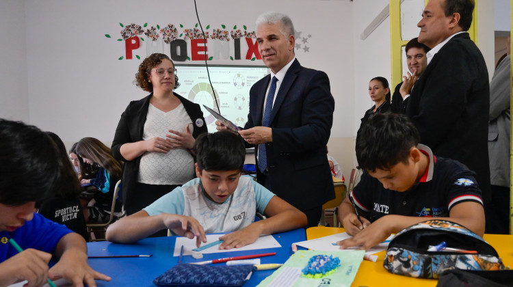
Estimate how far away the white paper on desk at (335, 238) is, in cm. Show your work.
Opposite edges: (295, 242), (387, 247)
True size across the view ≈ 28.6 cm
Size in pixels = √((387 - 295)² + (247 - 242)²) = 92 px
Focal length ≈ 400 px
Distance from the camera = focal length · true size / size in pixels = 400 · 28.6 / 92 = 124.3 cm
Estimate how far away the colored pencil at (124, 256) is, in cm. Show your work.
Opposite edges: (87, 257), (152, 255)
True size across the view ≈ 19.7 cm
Size in pixels = √((152 - 87)² + (257 - 255)²) = 65 px
Distance from the camera = focal length · true size / size in pixels = 400 · 19.7 / 65 = 121.2 cm
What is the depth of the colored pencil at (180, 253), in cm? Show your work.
Opposite edges: (182, 245), (179, 263)
True size across the view ≈ 5.6 cm
Size in pixels = √((182 - 179)² + (263 - 245)²) = 18 px
Distance from the camera = focal length · true size / size in pixels = 400 · 5.6 / 18 = 124.4 cm
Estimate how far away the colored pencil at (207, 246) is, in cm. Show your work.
Opposite edges: (193, 251), (222, 240)
True size across the view ≈ 10.2 cm
Size in pixels = √((222 - 193)² + (251 - 240)²) = 31 px
Distance from the camera = focal length · true size / size in pixels = 400 · 10.2 / 31 = 131.6 cm
